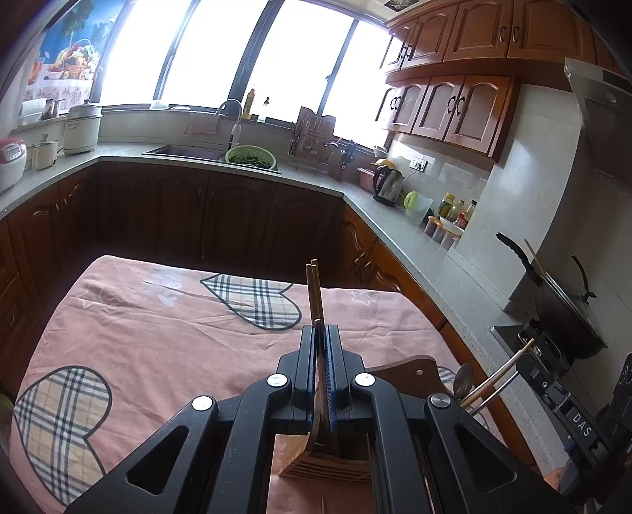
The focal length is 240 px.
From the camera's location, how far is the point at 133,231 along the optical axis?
3.763 ft

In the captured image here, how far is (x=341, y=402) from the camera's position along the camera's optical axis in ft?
0.243

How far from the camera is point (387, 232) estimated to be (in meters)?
0.965

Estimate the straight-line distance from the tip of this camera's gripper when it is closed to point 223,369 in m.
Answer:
0.264

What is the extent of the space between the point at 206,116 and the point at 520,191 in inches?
75.46

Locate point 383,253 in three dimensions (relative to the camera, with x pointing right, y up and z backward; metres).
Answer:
(0.260, 0.068, -0.963)

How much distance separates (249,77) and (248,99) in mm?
240

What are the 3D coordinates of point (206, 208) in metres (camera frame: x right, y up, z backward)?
(-0.616, 0.340, -1.201)

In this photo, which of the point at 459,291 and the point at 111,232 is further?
the point at 111,232

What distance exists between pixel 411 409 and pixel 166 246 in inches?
60.58

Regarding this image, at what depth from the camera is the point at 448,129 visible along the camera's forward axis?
956 mm

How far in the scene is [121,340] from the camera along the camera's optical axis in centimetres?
27.8

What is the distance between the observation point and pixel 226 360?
33.8 cm

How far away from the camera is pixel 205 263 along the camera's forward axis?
54.00 inches

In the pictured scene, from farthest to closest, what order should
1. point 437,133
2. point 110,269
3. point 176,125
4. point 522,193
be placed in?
point 176,125
point 437,133
point 522,193
point 110,269

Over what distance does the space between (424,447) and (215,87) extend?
2158 millimetres

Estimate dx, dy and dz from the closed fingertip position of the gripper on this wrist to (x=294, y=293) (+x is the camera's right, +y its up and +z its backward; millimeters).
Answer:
(-55, -16, -409)

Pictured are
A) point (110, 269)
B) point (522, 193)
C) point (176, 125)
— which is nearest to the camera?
point (110, 269)

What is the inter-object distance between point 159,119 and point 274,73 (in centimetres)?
95.1

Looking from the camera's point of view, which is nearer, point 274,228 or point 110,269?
point 110,269

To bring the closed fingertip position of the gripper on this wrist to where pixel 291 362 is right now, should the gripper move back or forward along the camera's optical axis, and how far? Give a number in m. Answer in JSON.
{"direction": "back", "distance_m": 0.038}

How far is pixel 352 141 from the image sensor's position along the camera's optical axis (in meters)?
1.614

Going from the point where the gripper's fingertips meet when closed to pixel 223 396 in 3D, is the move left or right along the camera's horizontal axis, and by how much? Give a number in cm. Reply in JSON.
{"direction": "left", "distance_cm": 13.2}

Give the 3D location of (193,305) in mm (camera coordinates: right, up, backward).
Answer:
(-231, -65, -403)

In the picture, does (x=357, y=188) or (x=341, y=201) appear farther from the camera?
(x=357, y=188)

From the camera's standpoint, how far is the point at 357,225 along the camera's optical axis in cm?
120.6

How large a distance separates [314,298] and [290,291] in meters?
0.396
